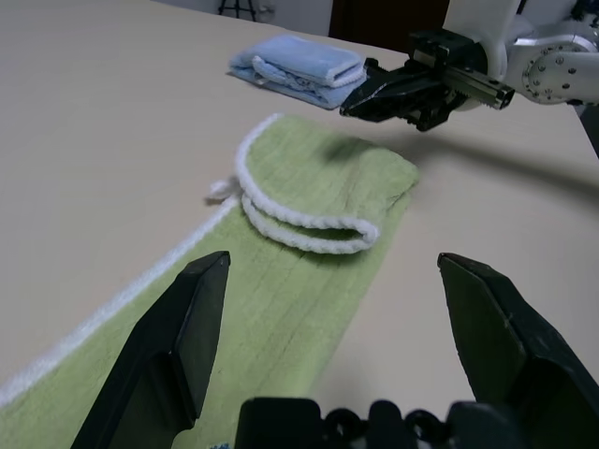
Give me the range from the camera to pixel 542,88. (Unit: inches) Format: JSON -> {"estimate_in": 10.5}
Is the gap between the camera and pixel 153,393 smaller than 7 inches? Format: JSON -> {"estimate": true}
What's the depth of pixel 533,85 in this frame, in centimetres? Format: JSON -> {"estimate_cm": 26.9}
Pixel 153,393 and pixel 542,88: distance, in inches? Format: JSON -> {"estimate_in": 12.3}
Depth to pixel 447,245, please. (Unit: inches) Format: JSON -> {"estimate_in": 9.5}
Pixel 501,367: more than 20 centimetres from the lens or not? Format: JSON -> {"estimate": false}
